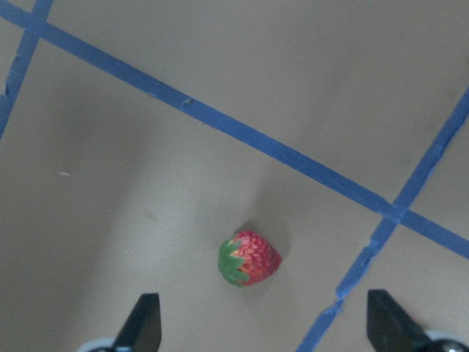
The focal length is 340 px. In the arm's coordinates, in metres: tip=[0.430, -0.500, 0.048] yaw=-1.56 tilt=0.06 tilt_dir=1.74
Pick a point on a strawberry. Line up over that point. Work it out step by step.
Strawberry: pixel (248, 259)
Where the gripper would land: (261, 278)
Gap right in the picture ≈ -0.007 m
Gap up in the picture ≈ 0.010 m
Picture right, in the arm's axes = (cos(yaw), sin(yaw)) = (cos(-1.56), sin(-1.56)) = (0.011, -1.000)
Picture up, in the arm's axes = (-sin(yaw), cos(yaw)) = (1.000, 0.011)
Move = gap right · picture right + gap up · picture up = -0.007 · (0.011, -1.000) + 0.010 · (1.000, 0.011) = (0.010, 0.007) m
New position = tip + move = (0.430, -0.500) + (0.010, 0.007) = (0.440, -0.493) m
Distance to move = √(0.010² + 0.007²) = 0.012 m
Lined up before moving (within 0.02 m)? 0.012 < 0.02, so yes
